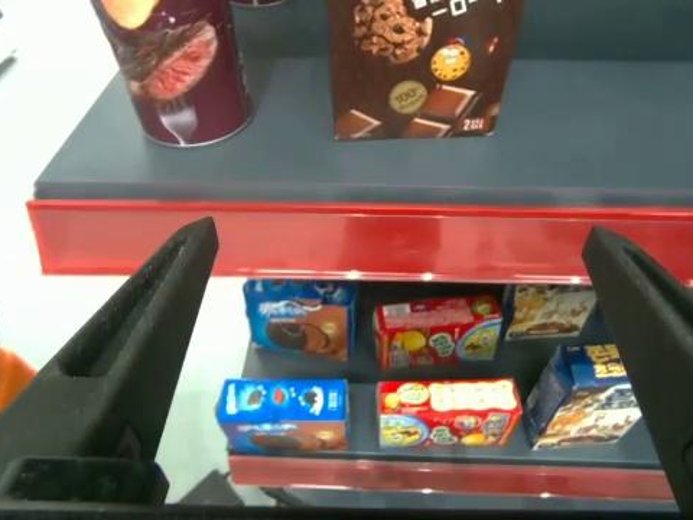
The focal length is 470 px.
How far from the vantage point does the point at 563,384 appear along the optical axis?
0.452m

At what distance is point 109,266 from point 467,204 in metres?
0.189

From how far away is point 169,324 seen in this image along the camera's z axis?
100mm

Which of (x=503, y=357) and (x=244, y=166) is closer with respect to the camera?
(x=244, y=166)

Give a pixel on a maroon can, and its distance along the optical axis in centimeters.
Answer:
(175, 65), 22.5 centimeters

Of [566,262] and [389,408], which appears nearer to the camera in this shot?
[566,262]

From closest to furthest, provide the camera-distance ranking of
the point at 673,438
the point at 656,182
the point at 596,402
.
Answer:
1. the point at 673,438
2. the point at 656,182
3. the point at 596,402

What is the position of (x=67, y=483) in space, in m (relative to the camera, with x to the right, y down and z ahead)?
(-0.038, 0.030, 0.065)

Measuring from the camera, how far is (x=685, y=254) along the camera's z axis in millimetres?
230

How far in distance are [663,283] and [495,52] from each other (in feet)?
0.530

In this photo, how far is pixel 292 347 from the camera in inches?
24.34

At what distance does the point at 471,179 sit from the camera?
9.19 inches

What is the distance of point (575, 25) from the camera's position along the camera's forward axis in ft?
1.123

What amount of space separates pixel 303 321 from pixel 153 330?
0.499 metres

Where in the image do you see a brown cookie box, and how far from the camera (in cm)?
(422, 65), 22.8 cm

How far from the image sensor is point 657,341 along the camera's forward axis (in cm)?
9.3

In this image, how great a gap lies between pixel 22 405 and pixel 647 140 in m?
0.292

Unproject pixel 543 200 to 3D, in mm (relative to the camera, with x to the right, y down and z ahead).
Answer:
(97, -29, 229)

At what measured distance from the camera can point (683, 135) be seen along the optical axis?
0.830ft
